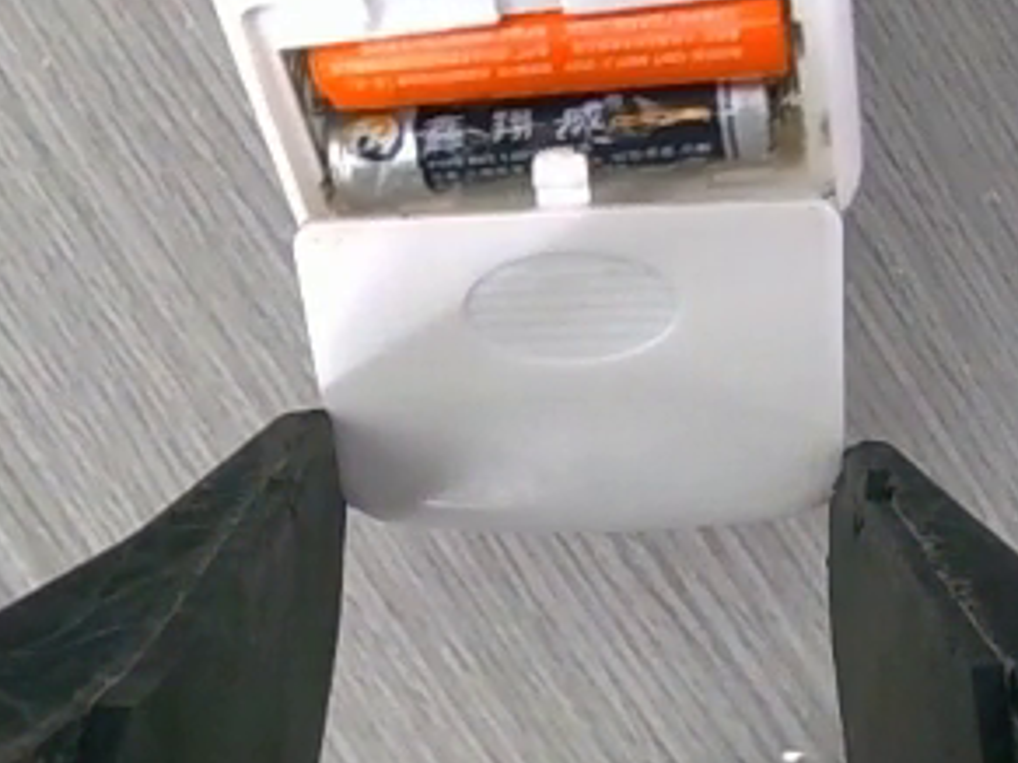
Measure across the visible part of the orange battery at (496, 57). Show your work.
Real size: about 4.0 cm
Endpoints: (309, 73), (790, 34)
Size in the image = sqrt((790 - 309)^2 + (73 - 34)^2) = 483 px
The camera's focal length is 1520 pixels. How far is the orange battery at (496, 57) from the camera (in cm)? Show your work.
Distance = focal length * real size / size in the image = 1520 * 4.0 / 483 = 12.6 cm
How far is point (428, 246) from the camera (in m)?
0.13
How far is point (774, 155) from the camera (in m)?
0.13
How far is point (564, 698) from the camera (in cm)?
25.9
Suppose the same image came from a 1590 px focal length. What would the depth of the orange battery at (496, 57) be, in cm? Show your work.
Distance = focal length * real size / size in the image = 1590 * 4.0 / 483 = 13.2 cm
